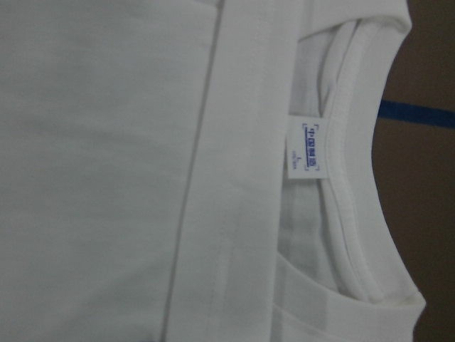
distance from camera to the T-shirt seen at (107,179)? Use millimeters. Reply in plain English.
The T-shirt seen at (107,179) is at a depth of 134 millimeters.
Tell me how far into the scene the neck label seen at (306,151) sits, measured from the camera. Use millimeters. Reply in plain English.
Along the camera's viewing axis, the neck label seen at (306,151) is 159 millimeters out.
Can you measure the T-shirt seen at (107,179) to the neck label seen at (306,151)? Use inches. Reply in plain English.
distance from the T-shirt seen at (107,179) to the neck label seen at (306,151) is roughly 4 inches
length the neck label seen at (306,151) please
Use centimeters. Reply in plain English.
The real-world length of the neck label seen at (306,151) comes to approximately 3 centimeters.
